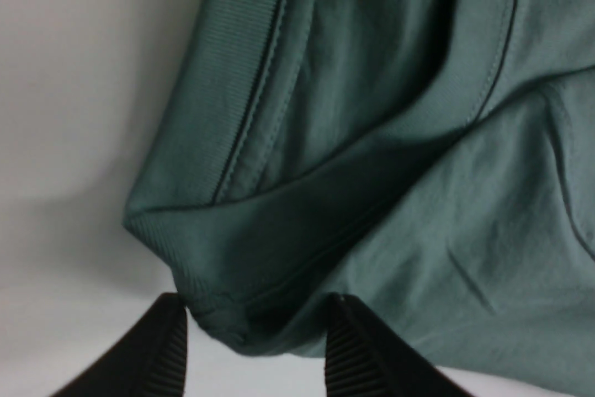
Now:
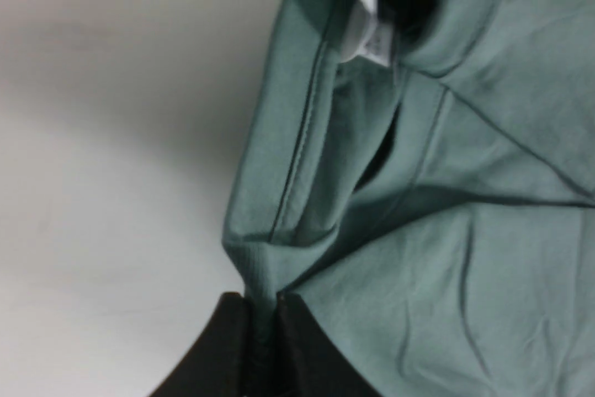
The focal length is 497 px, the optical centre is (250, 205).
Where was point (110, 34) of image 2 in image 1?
out of view
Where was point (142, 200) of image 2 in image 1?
out of view
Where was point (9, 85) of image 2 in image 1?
out of view
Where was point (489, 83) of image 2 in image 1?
out of view
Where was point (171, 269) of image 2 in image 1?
out of view
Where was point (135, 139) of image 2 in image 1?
out of view
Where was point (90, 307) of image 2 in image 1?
out of view
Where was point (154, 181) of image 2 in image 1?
out of view
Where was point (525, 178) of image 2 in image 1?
out of view
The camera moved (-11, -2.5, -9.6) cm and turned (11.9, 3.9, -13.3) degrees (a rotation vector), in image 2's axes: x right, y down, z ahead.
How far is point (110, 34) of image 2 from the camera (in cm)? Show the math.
Same point in image 1: out of view, so can't triangulate
Estimated depth ≈ 15.0 cm
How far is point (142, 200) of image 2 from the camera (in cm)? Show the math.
Same point in image 1: out of view, so can't triangulate
Estimated depth ≈ 16.5 cm
